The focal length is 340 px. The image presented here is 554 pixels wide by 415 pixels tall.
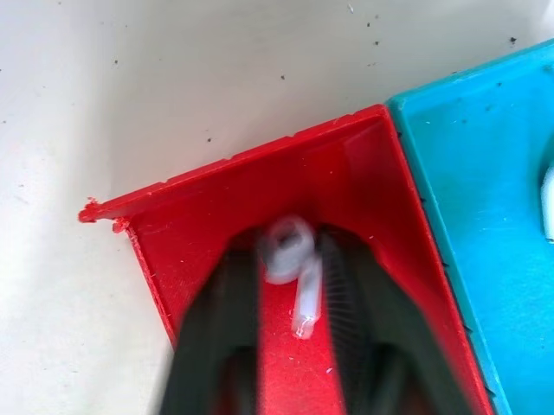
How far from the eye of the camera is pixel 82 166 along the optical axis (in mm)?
112

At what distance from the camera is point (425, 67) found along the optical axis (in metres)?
0.107

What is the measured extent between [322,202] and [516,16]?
0.274ft

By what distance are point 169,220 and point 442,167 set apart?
85 millimetres

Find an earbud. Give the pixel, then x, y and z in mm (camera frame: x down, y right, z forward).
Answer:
(292, 258), at (14, 5, 91)

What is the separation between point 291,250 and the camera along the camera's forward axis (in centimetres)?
9.0

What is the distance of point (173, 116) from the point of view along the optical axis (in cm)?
11.1

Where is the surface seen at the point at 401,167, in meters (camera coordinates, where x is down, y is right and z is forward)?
(-0.009, 0.030, 0.080)

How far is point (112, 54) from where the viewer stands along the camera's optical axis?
0.361ft

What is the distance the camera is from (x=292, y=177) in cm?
10.4

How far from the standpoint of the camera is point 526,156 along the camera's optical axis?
0.343 ft

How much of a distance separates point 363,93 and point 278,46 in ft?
0.103

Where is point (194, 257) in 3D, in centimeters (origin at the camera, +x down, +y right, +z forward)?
(1.6, -2.4, 10.6)

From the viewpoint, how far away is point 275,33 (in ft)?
0.357

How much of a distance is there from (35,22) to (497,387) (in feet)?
0.575
